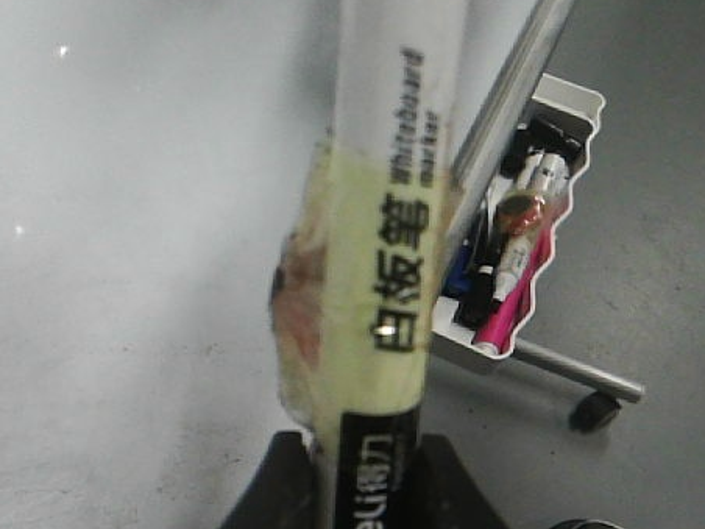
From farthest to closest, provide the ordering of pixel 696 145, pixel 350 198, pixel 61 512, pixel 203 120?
pixel 696 145
pixel 203 120
pixel 61 512
pixel 350 198

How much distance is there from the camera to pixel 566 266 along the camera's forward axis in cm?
120.1

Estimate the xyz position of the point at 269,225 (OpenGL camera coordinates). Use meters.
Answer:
(-0.024, 0.011, -0.219)

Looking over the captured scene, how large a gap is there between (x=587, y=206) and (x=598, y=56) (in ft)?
0.999

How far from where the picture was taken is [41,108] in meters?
0.174

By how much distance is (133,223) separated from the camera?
0.189 metres

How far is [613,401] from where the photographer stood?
3.626 ft

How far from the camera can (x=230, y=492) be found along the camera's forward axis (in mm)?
206

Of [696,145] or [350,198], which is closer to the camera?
[350,198]

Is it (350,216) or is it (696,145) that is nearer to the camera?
(350,216)

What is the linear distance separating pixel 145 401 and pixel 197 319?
2.5cm

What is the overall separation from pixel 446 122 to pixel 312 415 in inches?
1.68

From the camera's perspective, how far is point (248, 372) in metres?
0.212

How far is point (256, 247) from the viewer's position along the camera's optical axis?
0.707 feet

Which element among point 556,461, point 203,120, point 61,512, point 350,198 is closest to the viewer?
point 350,198

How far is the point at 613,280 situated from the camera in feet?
3.994

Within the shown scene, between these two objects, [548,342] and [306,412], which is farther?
[548,342]

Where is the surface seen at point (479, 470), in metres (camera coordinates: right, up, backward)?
(0.176, -0.285, -1.061)

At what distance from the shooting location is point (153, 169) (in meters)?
0.193

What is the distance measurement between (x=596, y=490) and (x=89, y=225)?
1.037 meters

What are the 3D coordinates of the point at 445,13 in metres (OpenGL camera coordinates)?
(0.010, 0.028, -0.087)

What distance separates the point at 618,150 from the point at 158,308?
124.6 cm

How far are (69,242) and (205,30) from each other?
69 millimetres
